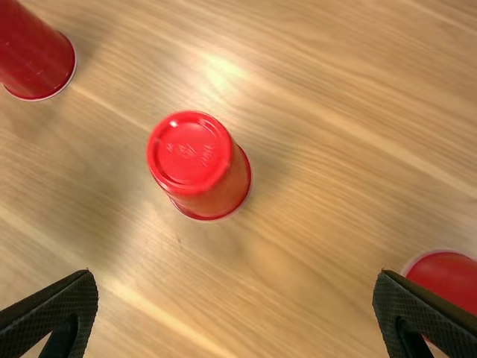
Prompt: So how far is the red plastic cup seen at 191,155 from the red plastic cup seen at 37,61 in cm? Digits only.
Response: 23

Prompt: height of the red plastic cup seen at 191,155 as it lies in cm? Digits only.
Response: 11

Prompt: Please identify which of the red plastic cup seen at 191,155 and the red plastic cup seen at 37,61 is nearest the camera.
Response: red plastic cup seen at 191,155

